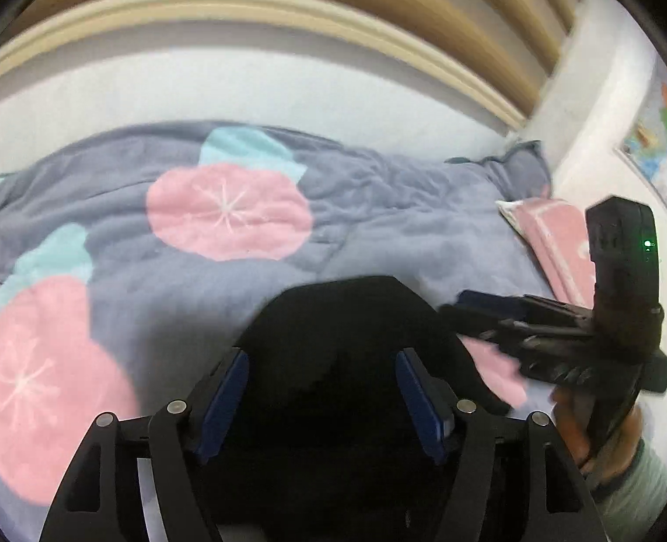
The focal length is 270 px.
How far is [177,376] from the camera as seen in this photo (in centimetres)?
18.9

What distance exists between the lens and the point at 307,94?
402 mm

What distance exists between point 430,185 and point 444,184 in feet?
0.163

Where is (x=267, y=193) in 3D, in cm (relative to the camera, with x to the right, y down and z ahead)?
(-9.1, -10.8, 35.7)

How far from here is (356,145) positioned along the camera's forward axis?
538 millimetres

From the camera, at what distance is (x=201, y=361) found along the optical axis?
8.11 inches

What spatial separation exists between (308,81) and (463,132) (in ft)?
1.453

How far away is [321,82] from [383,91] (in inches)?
5.16

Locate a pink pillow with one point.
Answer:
(557, 235)

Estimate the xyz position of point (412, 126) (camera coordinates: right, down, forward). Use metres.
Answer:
(0.183, -0.331, 0.537)

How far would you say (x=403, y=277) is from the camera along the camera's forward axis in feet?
1.182

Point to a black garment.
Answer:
(342, 313)

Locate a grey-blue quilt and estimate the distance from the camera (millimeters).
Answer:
(373,209), 421 millimeters

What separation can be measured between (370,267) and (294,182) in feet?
0.560

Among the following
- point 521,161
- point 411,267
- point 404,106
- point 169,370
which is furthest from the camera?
point 521,161

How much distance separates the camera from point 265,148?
1.303 feet

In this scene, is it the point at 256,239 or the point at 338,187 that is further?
the point at 338,187

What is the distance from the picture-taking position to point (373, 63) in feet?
1.246

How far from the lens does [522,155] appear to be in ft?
1.951

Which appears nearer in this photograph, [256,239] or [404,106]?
[256,239]
